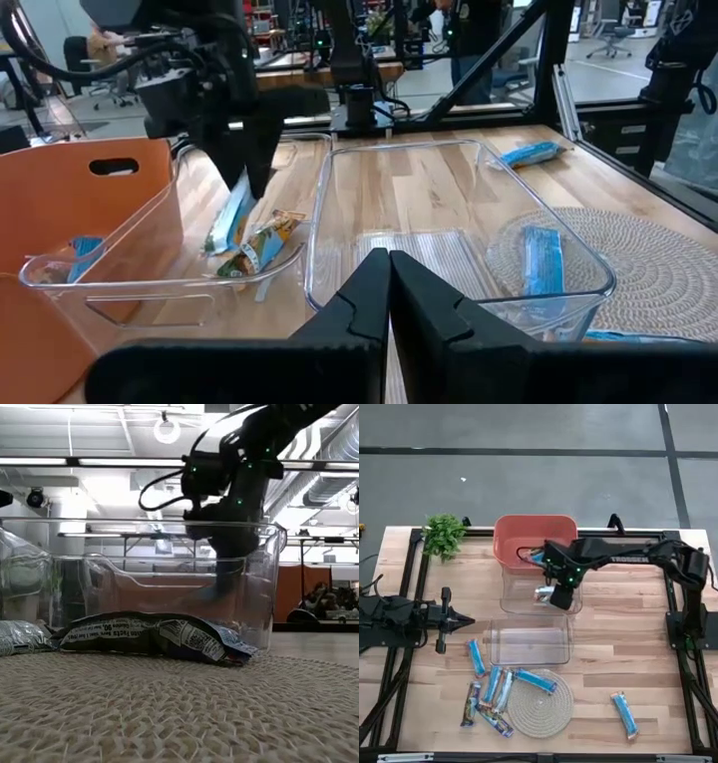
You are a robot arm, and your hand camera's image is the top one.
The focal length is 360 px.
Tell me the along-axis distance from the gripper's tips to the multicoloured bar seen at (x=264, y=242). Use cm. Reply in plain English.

The along-axis distance from the fingertips to the multicoloured bar seen at (x=264, y=242) works out to 24.4 cm.

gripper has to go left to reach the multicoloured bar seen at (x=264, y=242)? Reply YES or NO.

YES

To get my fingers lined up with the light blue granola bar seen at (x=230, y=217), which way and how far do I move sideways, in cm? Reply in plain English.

Seen from the wrist camera, the light blue granola bar seen at (x=230, y=217) is offset from the fingertips by 13.3 cm to the left.

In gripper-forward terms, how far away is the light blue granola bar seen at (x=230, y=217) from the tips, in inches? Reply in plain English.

In the pointing direction, the distance still to close between the jaws and the light blue granola bar seen at (x=230, y=217) is 8.5 in.

